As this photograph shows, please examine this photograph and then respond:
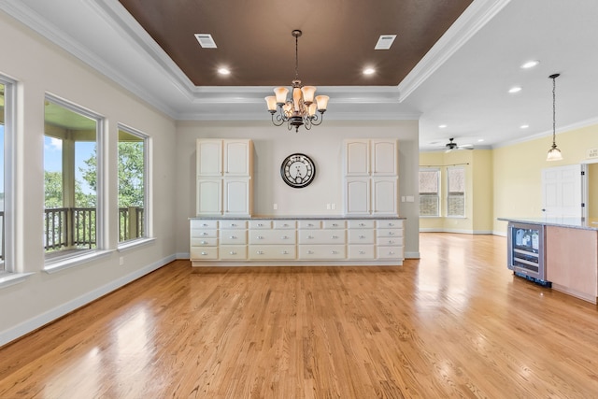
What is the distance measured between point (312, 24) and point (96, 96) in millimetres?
2730

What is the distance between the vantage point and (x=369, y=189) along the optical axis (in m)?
5.33

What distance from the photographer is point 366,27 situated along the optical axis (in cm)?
322

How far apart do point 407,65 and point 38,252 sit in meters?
4.95

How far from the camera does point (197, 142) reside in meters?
5.31

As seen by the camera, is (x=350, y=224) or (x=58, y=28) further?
(x=350, y=224)

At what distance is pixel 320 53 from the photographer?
3783 millimetres

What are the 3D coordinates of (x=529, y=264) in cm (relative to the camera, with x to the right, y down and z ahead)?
(337, 96, 425)

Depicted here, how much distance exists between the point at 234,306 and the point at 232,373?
130 cm

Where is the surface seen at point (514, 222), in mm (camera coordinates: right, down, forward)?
(3419, 371, 4613)

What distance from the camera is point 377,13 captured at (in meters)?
2.96

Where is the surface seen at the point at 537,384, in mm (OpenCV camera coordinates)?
(1573, 1219, 1915)

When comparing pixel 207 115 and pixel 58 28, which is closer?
pixel 58 28

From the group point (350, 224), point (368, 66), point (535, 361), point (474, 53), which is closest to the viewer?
point (535, 361)

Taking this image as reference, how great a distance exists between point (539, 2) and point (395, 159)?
2.98 meters

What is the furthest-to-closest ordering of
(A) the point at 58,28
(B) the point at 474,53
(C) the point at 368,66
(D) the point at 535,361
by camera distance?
1. (C) the point at 368,66
2. (B) the point at 474,53
3. (A) the point at 58,28
4. (D) the point at 535,361

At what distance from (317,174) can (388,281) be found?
2.46 m

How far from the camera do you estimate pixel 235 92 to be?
5.03 metres

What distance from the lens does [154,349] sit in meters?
2.36

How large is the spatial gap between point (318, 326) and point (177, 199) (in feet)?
13.8

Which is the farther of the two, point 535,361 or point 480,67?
point 480,67

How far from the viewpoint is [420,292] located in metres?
3.82

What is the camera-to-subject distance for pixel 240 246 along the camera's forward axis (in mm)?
5129
